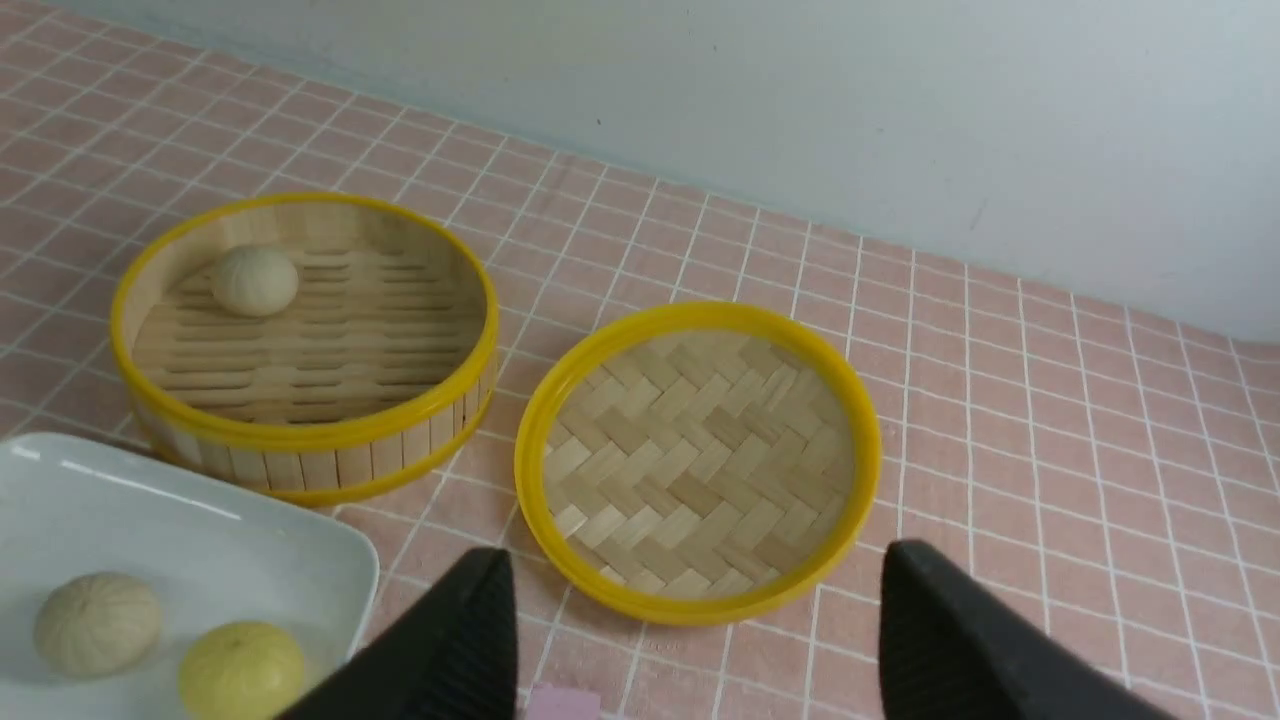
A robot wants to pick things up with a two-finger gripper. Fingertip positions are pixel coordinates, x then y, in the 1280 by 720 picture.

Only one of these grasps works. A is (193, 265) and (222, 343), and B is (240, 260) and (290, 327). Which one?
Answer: B

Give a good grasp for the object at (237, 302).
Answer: [[197, 303], [316, 287]]

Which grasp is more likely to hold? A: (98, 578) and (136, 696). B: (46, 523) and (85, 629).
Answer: A

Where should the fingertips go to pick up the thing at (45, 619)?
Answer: [[24, 679], [181, 597]]

